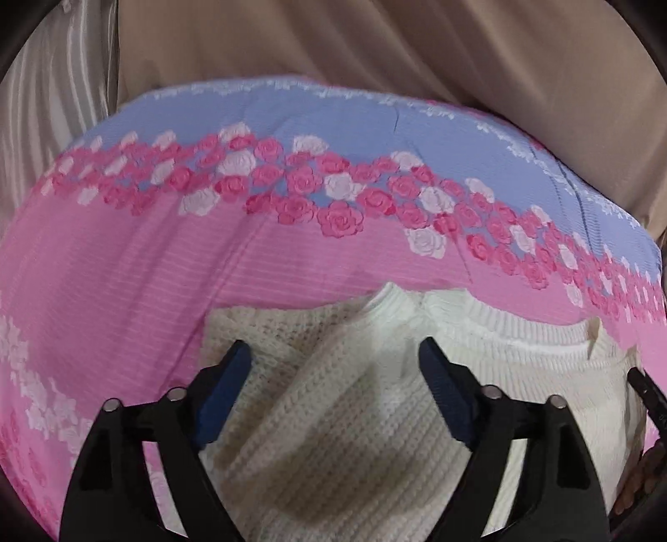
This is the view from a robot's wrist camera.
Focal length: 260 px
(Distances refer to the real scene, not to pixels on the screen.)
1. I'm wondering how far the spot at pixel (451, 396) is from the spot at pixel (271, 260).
Approx. 13.7 cm.
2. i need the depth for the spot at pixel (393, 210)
Approx. 20.9 cm.
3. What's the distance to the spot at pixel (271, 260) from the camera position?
Approx. 17.1 cm.
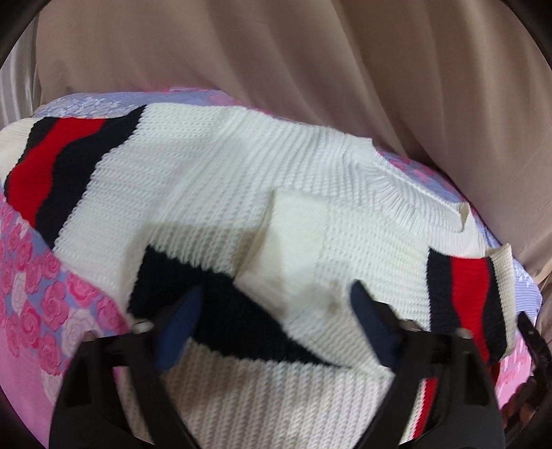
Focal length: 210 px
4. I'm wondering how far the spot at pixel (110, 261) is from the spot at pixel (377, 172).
Approx. 23.1 cm.
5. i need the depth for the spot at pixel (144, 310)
Approx. 9.8 cm.
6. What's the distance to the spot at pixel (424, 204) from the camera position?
Approx. 17.7 cm.
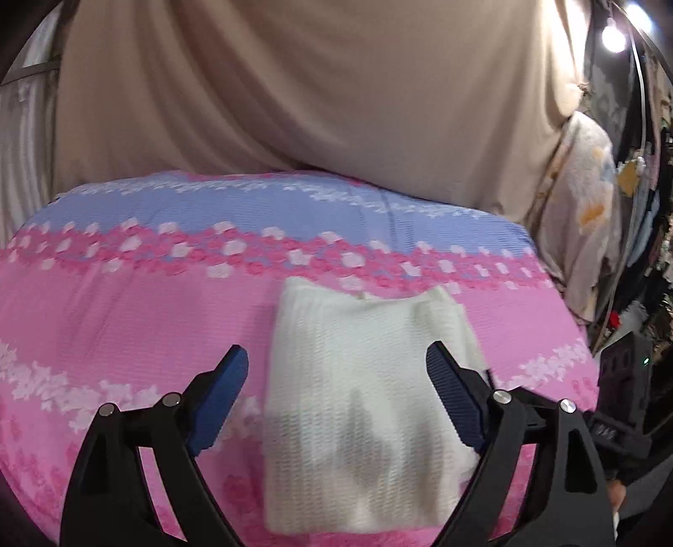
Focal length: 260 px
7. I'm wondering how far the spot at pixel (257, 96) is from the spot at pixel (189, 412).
Approx. 57.2 cm.
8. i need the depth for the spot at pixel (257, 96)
Approx. 43.5 cm.
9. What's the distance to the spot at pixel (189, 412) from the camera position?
Approx. 6.4 cm.
